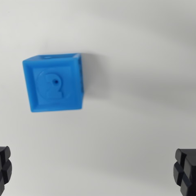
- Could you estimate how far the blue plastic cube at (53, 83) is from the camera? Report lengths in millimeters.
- Roughly 213 mm from the viewpoint.
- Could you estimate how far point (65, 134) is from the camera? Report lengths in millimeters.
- Roughly 282 mm from the viewpoint.
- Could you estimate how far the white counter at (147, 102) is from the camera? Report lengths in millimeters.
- Roughly 269 mm from the viewpoint.
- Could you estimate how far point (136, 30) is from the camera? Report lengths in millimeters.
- Roughly 246 mm from the viewpoint.
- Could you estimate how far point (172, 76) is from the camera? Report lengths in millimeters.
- Roughly 260 mm from the viewpoint.
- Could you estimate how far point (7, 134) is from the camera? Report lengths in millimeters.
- Roughly 283 mm from the viewpoint.
